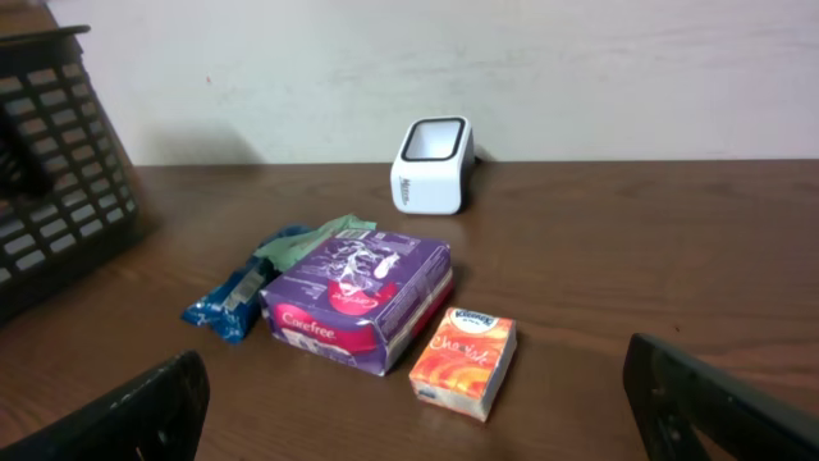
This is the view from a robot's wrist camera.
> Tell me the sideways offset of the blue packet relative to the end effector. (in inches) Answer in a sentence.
To line the gripper up with the blue packet, it needs to move 6.3 in left.
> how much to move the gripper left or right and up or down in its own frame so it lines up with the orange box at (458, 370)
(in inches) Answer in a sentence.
It's 1.3 in right and 5.0 in down in the gripper's frame.
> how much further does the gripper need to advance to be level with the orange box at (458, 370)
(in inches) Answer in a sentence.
To be level with the orange box, the gripper must still advance 5.4 in.
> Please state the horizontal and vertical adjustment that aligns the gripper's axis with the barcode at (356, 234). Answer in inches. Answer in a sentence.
It's 1.9 in left and 3.7 in down in the gripper's frame.
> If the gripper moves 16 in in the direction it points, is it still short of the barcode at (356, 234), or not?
nope
